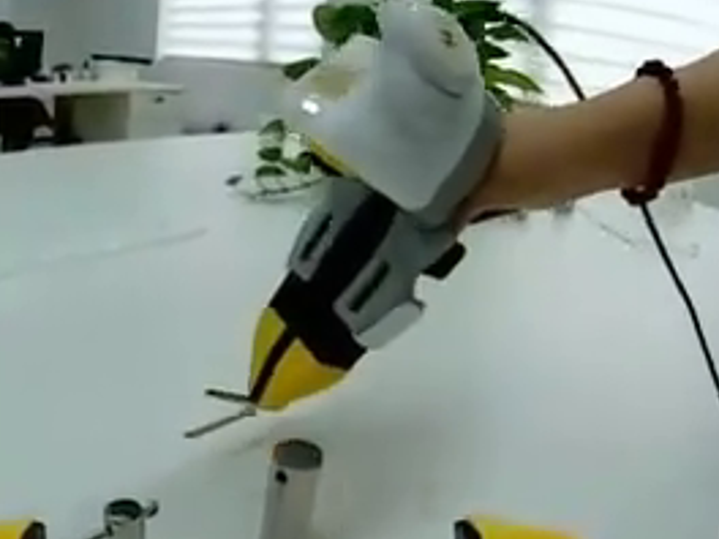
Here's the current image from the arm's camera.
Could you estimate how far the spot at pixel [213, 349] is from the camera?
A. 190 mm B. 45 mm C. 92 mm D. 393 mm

D

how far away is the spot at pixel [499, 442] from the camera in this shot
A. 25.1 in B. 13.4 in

B

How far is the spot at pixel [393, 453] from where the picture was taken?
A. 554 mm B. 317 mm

B

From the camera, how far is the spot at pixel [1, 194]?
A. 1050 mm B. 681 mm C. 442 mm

B

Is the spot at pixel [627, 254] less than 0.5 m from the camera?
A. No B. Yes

A

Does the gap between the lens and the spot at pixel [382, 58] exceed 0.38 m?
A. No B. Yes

A

